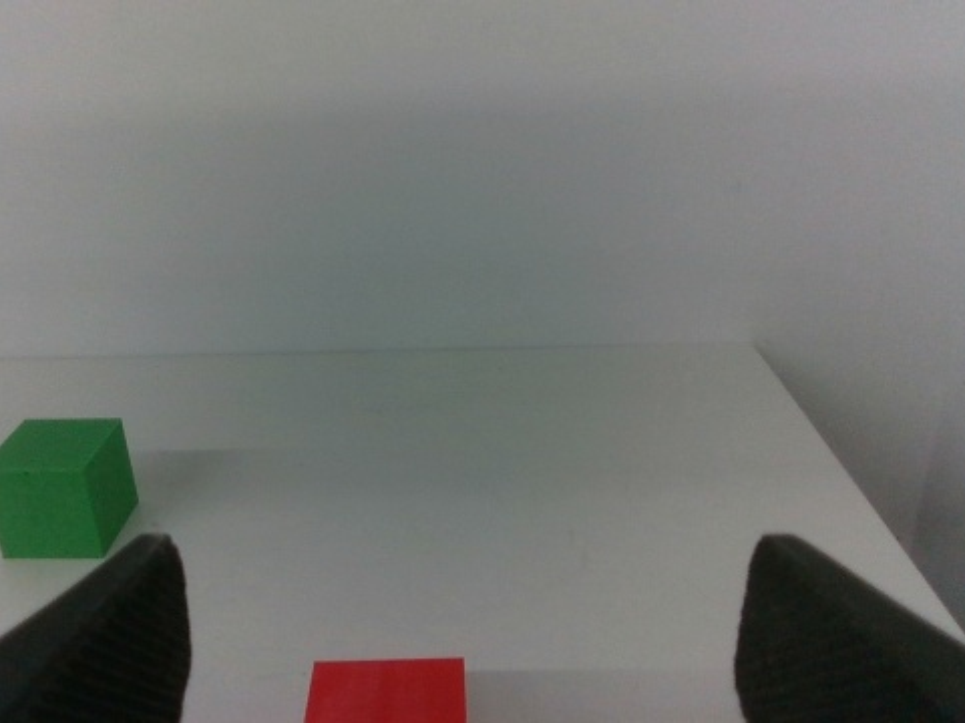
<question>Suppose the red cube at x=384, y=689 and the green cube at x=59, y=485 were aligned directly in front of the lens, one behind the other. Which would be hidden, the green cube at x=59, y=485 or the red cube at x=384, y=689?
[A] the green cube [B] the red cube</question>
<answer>A</answer>
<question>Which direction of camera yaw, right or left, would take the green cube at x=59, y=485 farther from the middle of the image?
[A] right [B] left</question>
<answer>A</answer>
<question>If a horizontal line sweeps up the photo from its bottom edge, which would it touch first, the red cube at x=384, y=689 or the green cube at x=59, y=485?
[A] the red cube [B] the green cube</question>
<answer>A</answer>
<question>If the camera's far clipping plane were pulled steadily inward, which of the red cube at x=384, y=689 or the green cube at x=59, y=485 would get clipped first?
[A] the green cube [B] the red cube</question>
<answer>A</answer>
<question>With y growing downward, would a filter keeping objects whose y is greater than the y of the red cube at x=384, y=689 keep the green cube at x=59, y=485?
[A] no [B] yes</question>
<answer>A</answer>
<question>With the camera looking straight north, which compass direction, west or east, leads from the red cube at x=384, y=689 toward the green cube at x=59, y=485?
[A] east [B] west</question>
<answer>B</answer>
